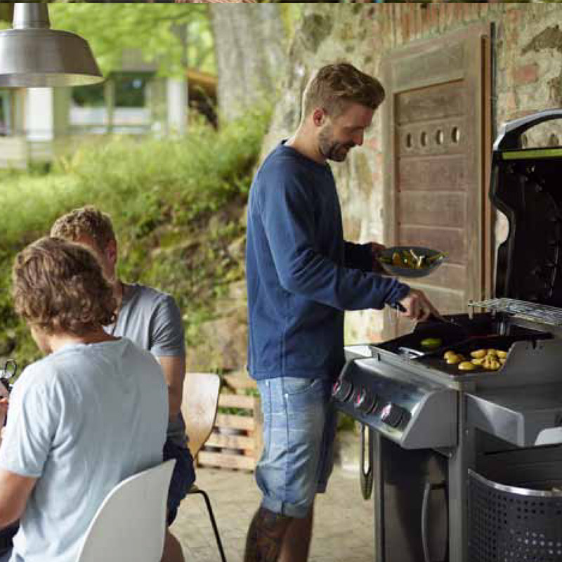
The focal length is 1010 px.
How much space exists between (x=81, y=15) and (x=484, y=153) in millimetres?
9130

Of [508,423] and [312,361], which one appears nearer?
[508,423]

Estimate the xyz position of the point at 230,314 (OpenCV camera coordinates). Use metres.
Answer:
(-0.35, 0.23, 7.05)

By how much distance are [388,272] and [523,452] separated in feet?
2.84

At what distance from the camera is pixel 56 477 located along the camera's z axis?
2242 millimetres

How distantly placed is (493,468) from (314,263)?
2.58 feet

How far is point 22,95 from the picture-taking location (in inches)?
750

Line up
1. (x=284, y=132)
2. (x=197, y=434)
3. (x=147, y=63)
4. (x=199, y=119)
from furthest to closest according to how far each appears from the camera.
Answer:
(x=147, y=63)
(x=199, y=119)
(x=284, y=132)
(x=197, y=434)

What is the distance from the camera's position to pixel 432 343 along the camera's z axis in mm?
3047

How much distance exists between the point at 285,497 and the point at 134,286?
33.1 inches

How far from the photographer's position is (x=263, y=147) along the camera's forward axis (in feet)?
25.1

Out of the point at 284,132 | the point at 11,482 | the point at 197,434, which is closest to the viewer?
the point at 11,482

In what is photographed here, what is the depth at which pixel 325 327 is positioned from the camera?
3.26 metres

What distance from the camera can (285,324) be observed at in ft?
10.5

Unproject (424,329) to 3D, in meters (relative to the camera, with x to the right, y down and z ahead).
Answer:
(0.44, 0.15, 3.12)

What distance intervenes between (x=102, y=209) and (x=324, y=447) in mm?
5120

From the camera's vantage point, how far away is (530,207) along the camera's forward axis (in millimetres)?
3223

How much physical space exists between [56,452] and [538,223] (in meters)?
1.75

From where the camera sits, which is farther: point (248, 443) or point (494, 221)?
point (248, 443)

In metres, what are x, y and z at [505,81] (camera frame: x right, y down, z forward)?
(0.93, -0.83, 4.20)

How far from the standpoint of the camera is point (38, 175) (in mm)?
9500

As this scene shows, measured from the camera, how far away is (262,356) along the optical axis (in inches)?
129

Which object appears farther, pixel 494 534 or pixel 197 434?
pixel 197 434
